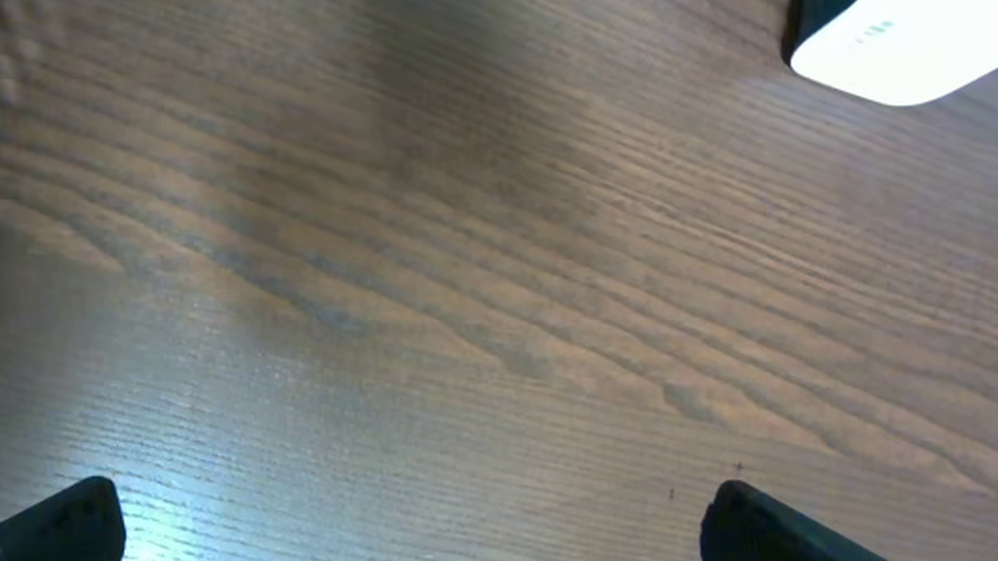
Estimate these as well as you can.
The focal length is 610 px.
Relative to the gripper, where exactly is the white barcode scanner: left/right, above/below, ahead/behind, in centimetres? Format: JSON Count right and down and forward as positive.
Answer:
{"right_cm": 22.3, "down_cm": -5.9, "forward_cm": 23.3}
